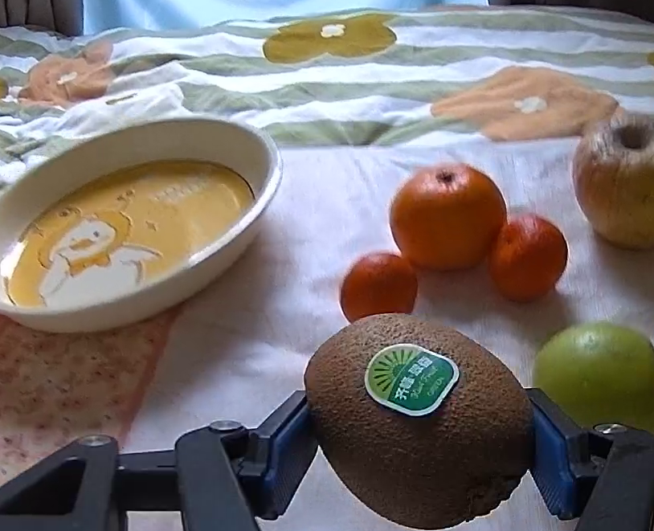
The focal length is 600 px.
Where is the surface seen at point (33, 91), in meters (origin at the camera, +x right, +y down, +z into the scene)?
(-0.655, -0.372, 1.165)

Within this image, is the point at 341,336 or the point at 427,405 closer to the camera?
the point at 427,405

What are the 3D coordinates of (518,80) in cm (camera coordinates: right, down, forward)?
(30.1, -29.9, 89.5)

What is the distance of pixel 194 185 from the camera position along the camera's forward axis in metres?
0.383

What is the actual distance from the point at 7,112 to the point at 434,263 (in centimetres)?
112.7

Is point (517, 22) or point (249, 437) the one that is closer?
point (249, 437)

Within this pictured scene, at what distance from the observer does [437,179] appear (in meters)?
0.286

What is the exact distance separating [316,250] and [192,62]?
35.70 inches

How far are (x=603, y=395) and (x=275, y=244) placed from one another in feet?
0.659

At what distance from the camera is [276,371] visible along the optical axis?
258mm

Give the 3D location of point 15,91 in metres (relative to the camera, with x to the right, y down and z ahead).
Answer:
(-0.710, -0.382, 1.175)

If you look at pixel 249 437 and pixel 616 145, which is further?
pixel 616 145

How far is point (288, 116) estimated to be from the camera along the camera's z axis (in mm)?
892

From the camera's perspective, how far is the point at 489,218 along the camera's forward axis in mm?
278

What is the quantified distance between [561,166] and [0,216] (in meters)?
0.364

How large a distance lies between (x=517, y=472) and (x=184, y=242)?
0.252 m

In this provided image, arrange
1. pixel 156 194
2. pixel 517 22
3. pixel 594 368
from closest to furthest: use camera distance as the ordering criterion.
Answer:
pixel 594 368 < pixel 156 194 < pixel 517 22

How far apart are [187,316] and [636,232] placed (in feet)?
0.751

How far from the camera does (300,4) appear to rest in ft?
5.042

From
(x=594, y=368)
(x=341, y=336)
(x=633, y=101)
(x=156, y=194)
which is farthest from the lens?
(x=633, y=101)

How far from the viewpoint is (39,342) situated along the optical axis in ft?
0.955

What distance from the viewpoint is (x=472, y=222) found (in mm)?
276

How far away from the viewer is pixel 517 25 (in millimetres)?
1088
